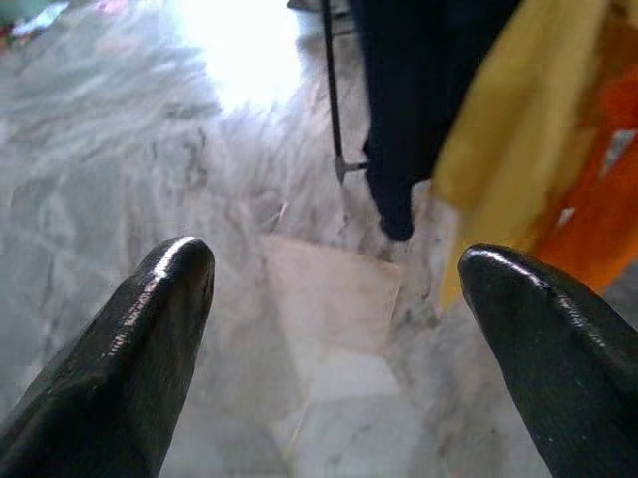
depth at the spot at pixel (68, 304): 86.5 cm
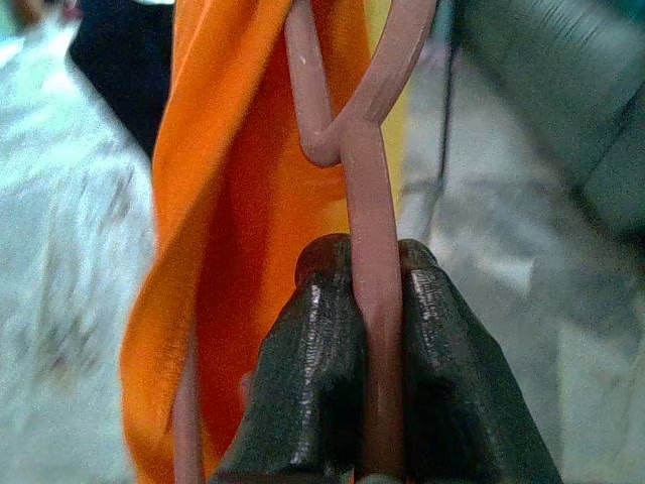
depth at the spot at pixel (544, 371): 86.6 cm
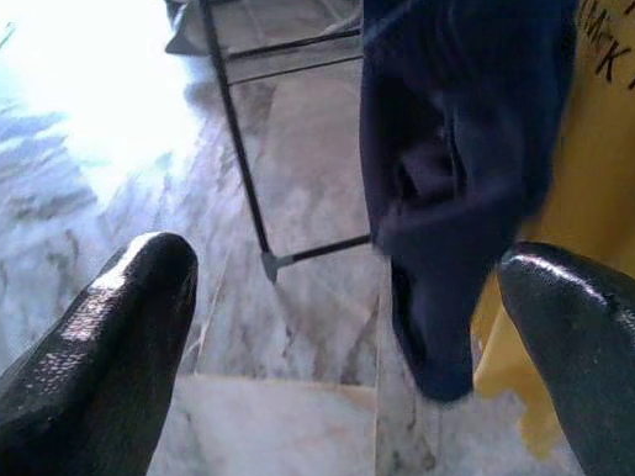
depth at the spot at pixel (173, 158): 118.4 cm
